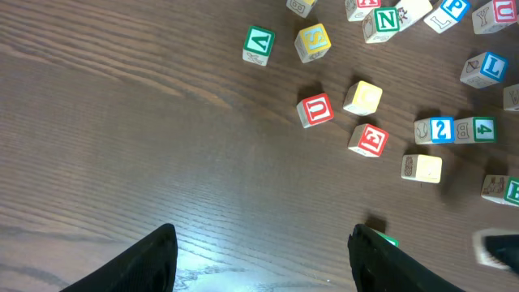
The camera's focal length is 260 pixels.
If the arm carries something sideways from the pale block near x=495, y=16 to the yellow-faced cube near x=312, y=43, which direction does it move across the picture, left or right?
A. right B. left
B. left
To bring the yellow cube near x=420, y=165 horizontally closer to the yellow-faced cube near x=312, y=43, is moving it rightward in the image the wrong way?
A. no B. yes
B. yes
